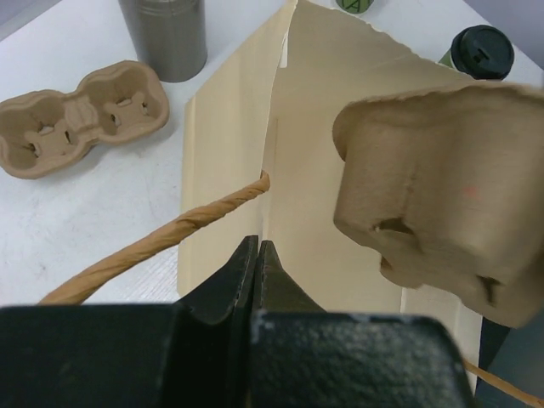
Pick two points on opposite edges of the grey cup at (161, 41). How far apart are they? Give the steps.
Real span ≈ 9.8 cm
Edges: (132, 41), (206, 41)
Span in the image = 206 - 132 = 74 px
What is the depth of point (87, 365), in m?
0.031
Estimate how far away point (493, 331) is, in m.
0.491
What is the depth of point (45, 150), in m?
0.439
